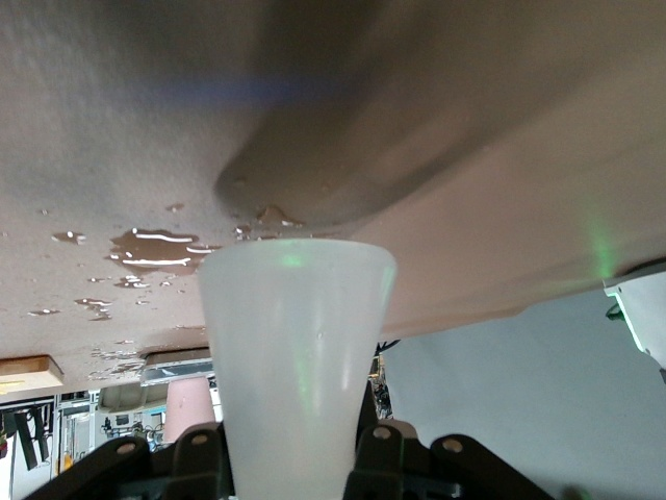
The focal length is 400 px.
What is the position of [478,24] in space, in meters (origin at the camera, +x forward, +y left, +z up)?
(0.075, -0.027, 0.043)

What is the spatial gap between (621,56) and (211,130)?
0.314ft

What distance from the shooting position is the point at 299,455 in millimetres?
115

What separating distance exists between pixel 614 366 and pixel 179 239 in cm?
144.7

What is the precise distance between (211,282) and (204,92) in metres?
0.063

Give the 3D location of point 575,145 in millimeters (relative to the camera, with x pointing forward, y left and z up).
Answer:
(131, -79, 35)

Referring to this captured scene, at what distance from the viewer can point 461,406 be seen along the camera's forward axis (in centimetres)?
174.0

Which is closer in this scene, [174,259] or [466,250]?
[174,259]

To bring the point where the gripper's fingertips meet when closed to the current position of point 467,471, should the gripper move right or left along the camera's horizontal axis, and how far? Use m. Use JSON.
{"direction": "right", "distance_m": 0.043}

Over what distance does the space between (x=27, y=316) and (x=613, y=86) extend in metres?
0.305

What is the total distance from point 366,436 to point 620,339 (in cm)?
140.1

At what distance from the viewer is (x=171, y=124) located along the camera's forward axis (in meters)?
0.090

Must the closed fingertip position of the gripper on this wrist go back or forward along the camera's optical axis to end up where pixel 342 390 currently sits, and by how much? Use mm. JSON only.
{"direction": "back", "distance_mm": 41}

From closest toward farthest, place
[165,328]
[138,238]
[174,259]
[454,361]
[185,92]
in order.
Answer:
[185,92] → [138,238] → [174,259] → [165,328] → [454,361]

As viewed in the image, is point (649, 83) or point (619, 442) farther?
point (619, 442)

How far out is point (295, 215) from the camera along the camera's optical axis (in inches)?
6.01

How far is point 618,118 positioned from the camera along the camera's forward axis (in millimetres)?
118

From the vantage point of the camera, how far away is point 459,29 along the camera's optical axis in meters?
0.076

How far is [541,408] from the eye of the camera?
1423 millimetres

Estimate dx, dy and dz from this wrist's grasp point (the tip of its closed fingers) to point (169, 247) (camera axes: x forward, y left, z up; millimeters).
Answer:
(3, 58, 62)

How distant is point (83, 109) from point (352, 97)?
56 mm

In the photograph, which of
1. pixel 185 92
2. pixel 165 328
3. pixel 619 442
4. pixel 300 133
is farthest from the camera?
pixel 619 442

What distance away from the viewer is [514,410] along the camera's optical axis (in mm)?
1516

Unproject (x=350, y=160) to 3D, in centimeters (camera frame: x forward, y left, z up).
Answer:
(11.9, -0.4, 2.7)

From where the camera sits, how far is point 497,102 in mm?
101

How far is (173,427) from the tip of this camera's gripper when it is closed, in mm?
488

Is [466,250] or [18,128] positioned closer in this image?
[18,128]
